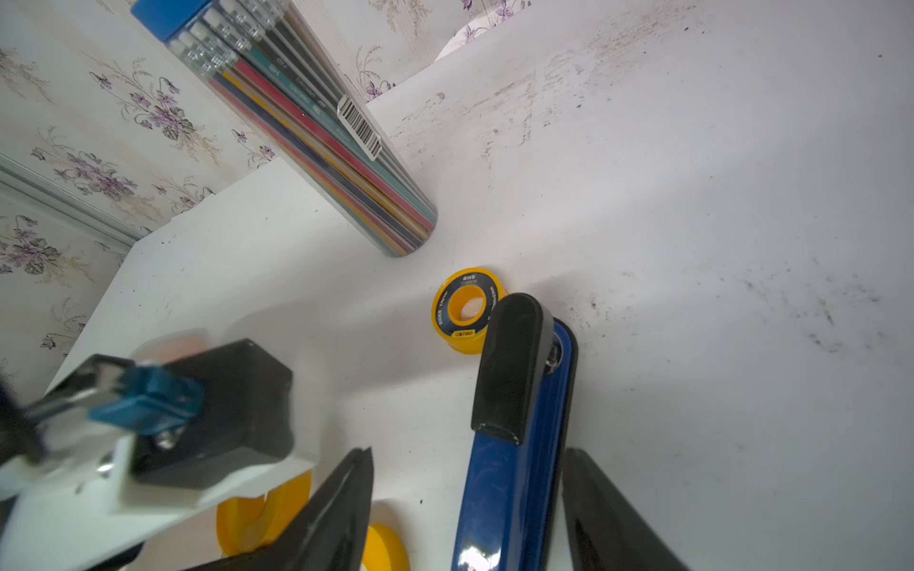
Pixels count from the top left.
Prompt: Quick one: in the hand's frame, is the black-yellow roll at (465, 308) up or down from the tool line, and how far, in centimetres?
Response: 3 centimetres down

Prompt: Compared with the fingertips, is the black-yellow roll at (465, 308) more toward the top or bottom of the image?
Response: top

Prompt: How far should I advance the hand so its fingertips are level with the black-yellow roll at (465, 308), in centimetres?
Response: 14 centimetres

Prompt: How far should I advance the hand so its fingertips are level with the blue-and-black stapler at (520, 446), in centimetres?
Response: 3 centimetres

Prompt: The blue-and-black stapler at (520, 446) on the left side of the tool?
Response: no

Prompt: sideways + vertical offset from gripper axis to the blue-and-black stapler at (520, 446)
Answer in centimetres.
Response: 2 centimetres to the right and 3 centimetres down

